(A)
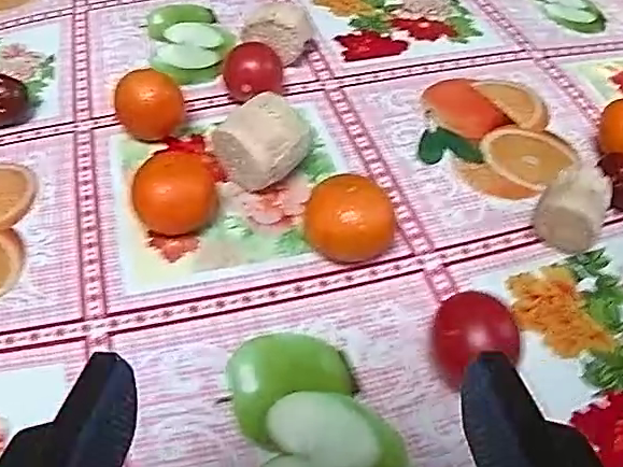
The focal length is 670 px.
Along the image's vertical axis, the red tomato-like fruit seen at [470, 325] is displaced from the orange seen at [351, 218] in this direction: down.
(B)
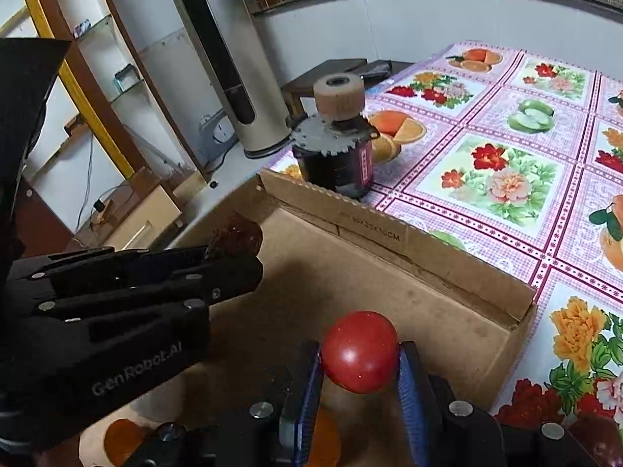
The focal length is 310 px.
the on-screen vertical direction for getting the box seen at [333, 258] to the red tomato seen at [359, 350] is down
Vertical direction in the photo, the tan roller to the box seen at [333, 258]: down.
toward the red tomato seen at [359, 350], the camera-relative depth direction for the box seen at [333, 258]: closer
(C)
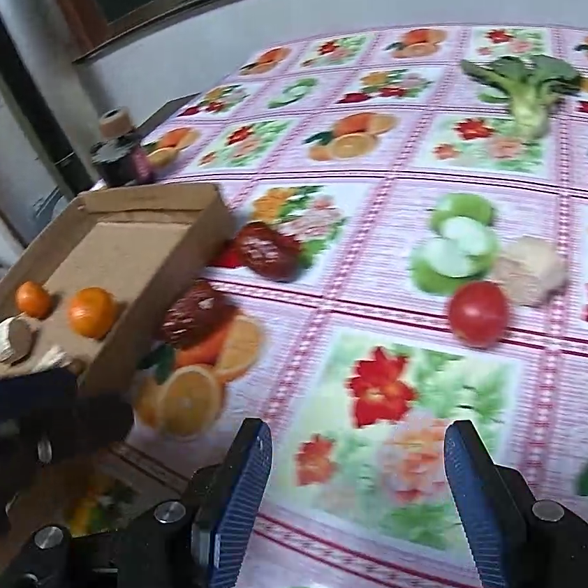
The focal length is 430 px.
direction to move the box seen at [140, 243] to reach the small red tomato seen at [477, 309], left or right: right
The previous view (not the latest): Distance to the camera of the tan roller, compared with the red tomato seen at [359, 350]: farther.
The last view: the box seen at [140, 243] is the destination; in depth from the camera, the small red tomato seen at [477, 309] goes farther
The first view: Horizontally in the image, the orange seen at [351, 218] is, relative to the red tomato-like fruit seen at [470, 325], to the left.
